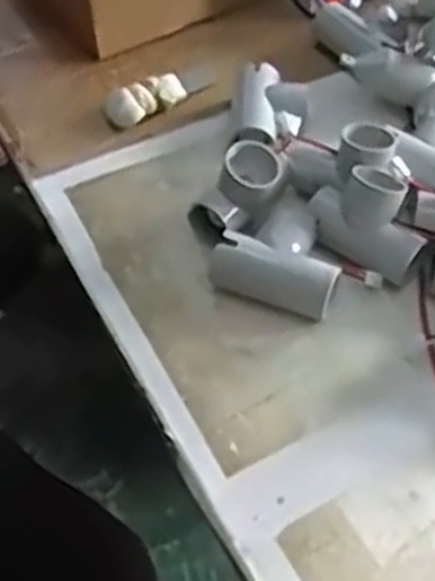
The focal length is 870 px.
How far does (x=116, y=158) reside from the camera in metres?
0.618

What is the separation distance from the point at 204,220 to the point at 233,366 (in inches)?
4.09

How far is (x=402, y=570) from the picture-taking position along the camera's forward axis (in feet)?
1.408

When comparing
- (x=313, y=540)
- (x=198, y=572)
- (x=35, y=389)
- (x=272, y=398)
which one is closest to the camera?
(x=313, y=540)

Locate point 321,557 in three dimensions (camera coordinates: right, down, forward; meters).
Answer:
(0.050, 0.129, 0.432)

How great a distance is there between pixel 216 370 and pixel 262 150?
144 millimetres

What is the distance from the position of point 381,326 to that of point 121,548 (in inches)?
13.20

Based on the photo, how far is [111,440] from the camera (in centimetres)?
128.5

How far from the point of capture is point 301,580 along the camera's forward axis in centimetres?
42.5

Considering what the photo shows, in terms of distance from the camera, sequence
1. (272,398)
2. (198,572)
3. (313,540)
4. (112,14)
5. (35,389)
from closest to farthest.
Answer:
(313,540)
(272,398)
(112,14)
(198,572)
(35,389)

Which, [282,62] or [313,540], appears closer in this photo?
[313,540]

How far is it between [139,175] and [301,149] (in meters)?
0.115

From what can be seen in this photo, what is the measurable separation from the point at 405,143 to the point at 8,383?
92.6cm

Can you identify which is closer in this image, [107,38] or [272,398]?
[272,398]

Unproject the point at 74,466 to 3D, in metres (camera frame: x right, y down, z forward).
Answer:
(-0.206, 0.253, 1.281)

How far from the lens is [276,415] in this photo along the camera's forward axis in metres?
0.483

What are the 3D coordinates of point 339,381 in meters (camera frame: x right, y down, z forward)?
(0.069, 0.051, 0.497)

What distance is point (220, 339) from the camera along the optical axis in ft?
1.702

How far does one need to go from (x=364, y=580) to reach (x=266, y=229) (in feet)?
0.688

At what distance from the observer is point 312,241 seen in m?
0.538

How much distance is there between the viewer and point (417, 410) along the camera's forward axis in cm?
48.4

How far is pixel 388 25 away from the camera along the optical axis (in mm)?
660

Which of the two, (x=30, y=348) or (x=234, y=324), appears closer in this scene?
(x=234, y=324)
